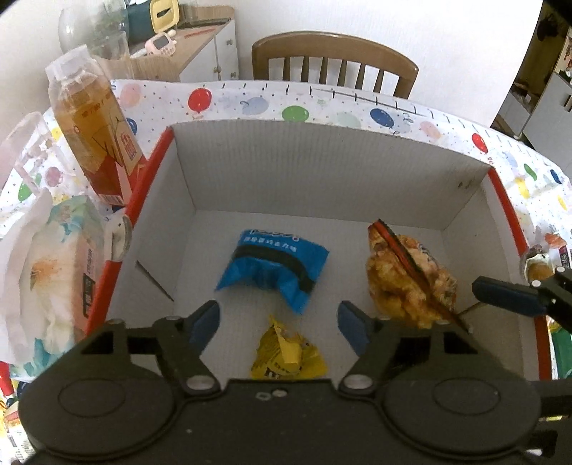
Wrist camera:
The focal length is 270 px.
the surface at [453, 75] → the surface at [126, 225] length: 1271 mm
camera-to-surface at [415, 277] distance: 148 mm
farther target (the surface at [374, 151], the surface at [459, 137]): the surface at [459, 137]
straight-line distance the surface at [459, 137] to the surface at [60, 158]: 574 mm
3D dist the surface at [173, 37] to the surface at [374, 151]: 699 mm
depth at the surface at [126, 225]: 133 mm
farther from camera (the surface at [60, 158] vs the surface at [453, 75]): the surface at [453, 75]
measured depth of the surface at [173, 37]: 520 mm
